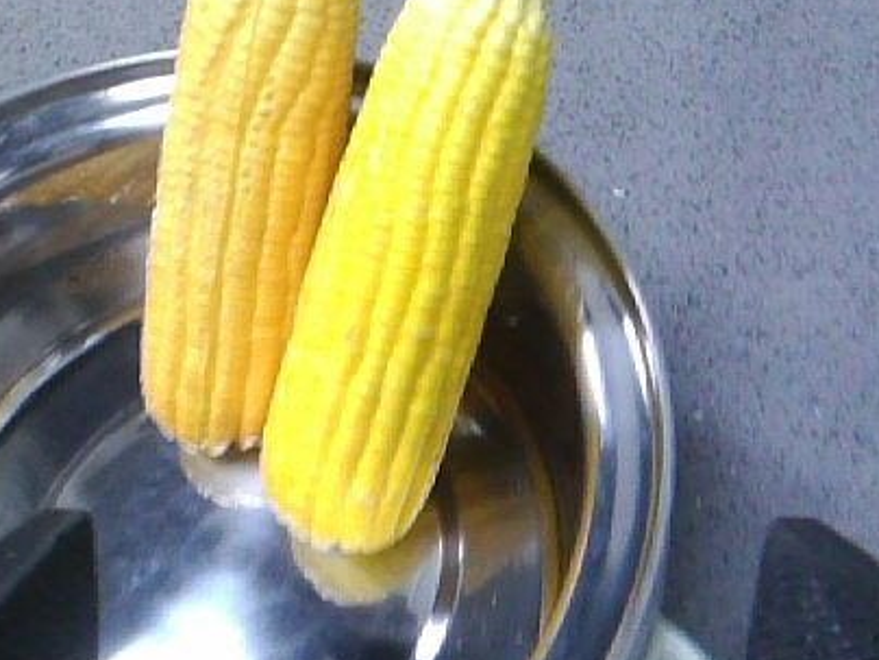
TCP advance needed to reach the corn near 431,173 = 14.3 cm
